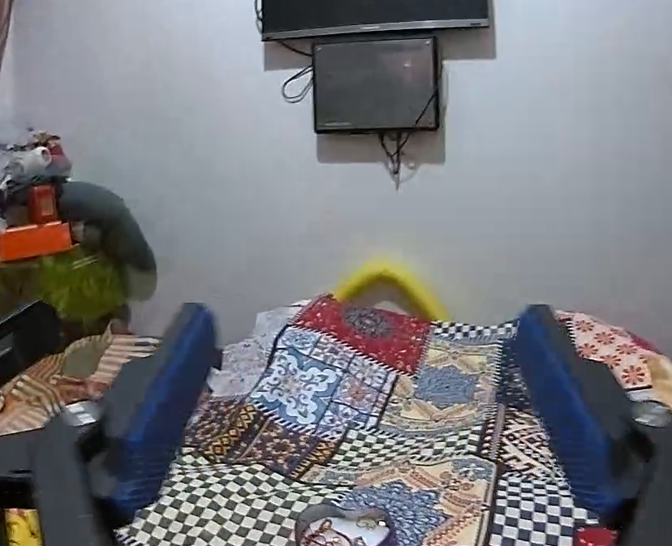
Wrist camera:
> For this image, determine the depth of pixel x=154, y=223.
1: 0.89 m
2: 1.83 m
2
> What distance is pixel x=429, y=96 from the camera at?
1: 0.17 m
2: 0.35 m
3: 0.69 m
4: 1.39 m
4
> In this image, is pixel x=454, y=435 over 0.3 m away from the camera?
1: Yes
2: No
1
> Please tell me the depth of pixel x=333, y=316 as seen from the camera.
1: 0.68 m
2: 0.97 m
2
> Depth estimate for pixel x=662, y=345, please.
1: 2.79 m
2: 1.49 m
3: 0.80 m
2
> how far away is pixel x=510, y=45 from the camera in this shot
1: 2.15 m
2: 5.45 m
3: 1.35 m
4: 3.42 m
3
